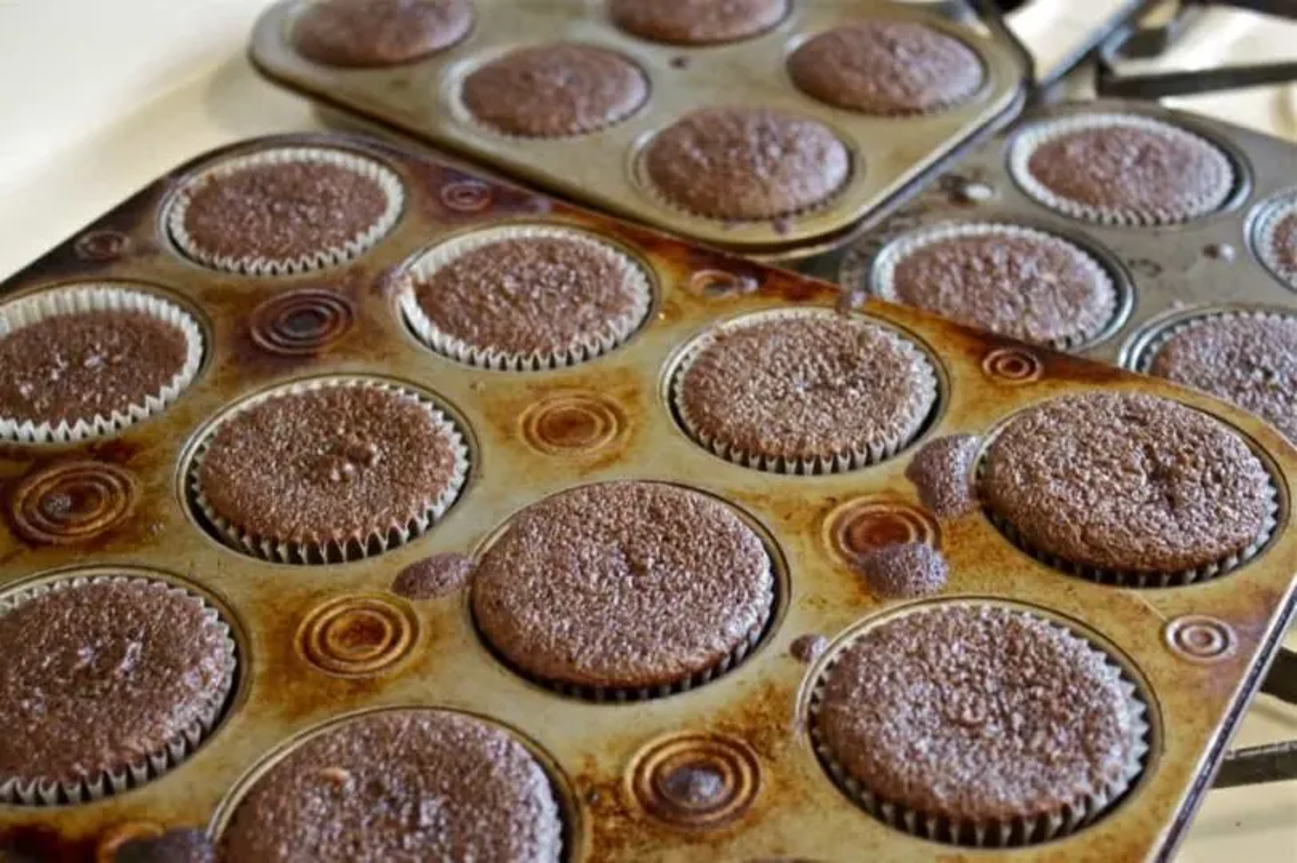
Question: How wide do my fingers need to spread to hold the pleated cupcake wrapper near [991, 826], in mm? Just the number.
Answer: 61

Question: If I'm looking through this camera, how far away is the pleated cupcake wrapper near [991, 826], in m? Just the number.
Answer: 0.474

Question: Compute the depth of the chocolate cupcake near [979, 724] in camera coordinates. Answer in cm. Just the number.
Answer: 49.1

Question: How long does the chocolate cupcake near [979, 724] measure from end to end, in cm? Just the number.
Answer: 7.0

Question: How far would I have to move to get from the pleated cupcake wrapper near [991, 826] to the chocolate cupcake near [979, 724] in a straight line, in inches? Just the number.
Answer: 1.0

